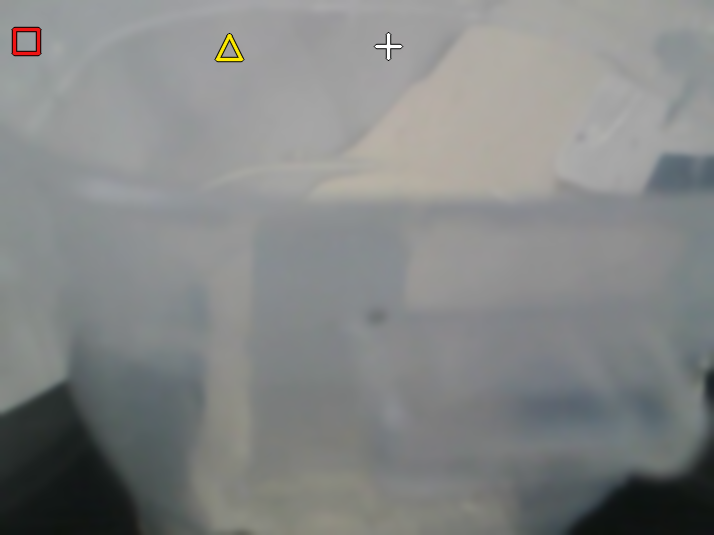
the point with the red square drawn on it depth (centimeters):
35
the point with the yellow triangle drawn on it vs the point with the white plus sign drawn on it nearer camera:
point with the yellow triangle drawn on it
